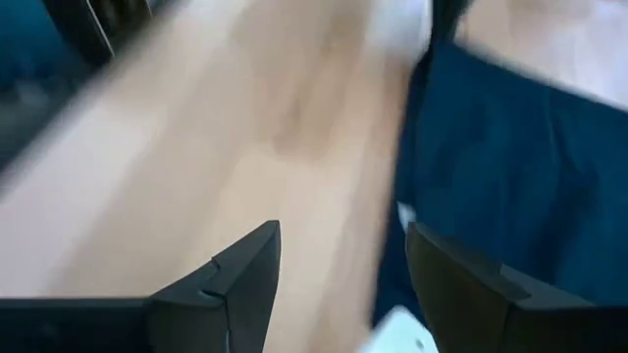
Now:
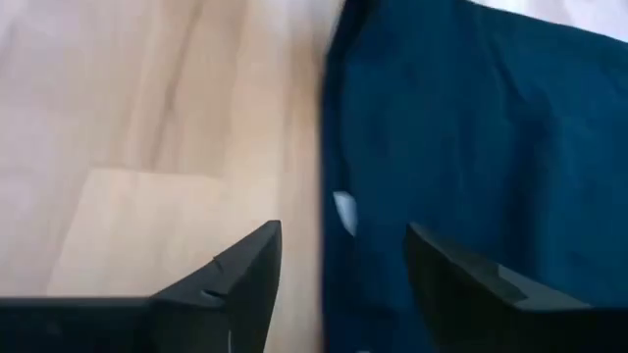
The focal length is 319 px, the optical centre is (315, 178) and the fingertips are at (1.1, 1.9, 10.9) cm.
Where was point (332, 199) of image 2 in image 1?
[396, 207]
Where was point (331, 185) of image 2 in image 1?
[397, 197]
